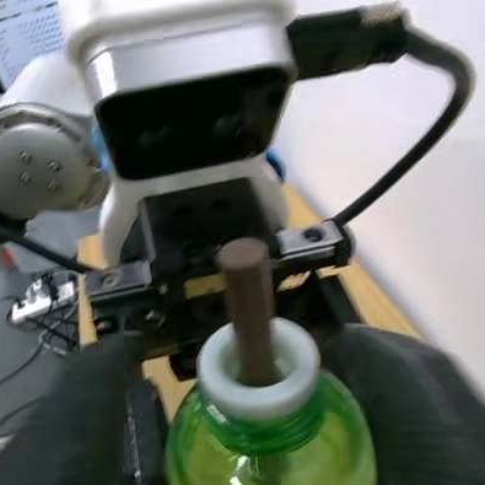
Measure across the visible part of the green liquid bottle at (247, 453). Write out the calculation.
Actual size ≈ 4.0 cm
Edge pixels: (166, 453), (372, 453)
Apparent size = 372 - 166 = 206 px
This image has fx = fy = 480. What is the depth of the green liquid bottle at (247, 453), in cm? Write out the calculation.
Distance from the camera = focal length · actual size / apparent size = 480 · 4.0 / 206 = 9.3 cm
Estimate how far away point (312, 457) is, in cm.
8.5
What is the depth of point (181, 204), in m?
0.142
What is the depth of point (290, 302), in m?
0.145
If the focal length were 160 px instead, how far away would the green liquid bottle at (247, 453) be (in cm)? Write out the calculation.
Distance from the camera = focal length · actual size / apparent size = 160 · 4.0 / 206 = 3.1 cm
